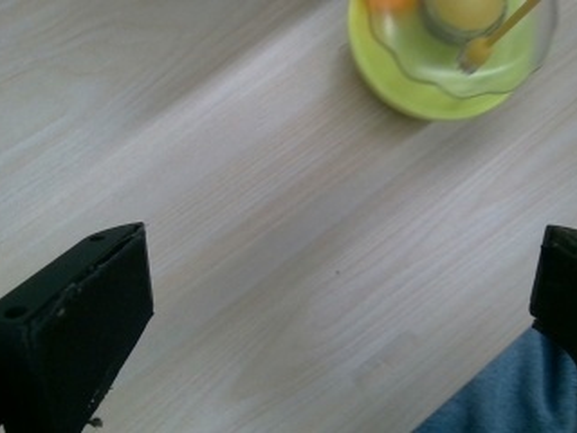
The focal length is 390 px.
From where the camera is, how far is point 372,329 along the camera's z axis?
0.646ft

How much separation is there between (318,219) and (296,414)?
3.79 inches

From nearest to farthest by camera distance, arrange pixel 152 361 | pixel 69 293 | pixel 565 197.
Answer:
pixel 69 293, pixel 152 361, pixel 565 197

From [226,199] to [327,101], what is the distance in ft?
0.241

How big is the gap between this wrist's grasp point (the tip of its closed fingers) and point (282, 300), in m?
0.090

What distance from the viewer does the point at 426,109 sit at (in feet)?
0.555

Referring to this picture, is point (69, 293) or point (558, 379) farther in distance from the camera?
point (558, 379)

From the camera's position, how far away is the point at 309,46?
208mm

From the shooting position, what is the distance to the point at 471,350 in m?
0.200

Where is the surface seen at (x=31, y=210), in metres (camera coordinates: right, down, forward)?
(-0.122, -0.003, 0.190)

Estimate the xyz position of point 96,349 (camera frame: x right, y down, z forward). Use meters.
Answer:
(-0.036, 0.025, 0.074)

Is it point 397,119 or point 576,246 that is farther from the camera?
point 397,119

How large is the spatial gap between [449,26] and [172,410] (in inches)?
8.22

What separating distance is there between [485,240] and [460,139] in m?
0.056

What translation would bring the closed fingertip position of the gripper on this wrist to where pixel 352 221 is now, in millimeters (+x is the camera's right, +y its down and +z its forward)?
(19, -5, 88)

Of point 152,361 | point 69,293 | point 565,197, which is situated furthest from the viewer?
point 565,197

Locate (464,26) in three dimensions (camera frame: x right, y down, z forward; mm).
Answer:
(70, -76, 152)

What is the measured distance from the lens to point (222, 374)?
190 millimetres

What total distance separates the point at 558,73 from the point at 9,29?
0.963 feet

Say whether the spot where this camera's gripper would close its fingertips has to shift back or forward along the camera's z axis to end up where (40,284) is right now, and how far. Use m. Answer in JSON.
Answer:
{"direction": "back", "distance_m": 0.045}

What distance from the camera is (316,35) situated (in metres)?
0.209

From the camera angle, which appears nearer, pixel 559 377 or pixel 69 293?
pixel 69 293

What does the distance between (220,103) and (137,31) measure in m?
0.056

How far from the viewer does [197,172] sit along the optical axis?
198 mm

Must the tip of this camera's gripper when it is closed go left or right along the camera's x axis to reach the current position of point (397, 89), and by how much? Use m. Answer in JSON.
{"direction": "right", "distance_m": 0.033}

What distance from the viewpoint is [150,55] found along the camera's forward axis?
0.661 ft

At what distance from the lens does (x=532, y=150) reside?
0.212m
